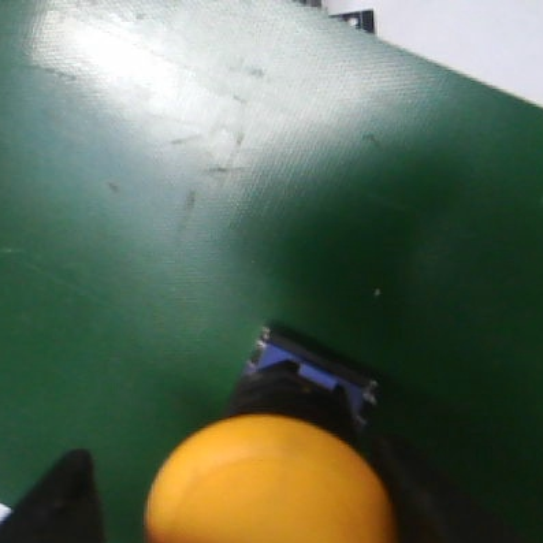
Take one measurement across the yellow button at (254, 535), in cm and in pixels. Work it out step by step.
Actual span: about 3.5 cm
Edge pixels: (147, 535), (394, 535)
Span in pixels = 394 - 147 = 247 px
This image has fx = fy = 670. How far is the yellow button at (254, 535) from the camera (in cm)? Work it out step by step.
Depth = focal length * actual span / span in pixels = 670 * 3.5 / 247 = 9.5 cm
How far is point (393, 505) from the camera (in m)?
0.097
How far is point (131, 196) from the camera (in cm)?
16.9
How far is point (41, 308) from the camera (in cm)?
17.6
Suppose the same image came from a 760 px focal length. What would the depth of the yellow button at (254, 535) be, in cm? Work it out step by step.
Depth = focal length * actual span / span in pixels = 760 * 3.5 / 247 = 10.8 cm
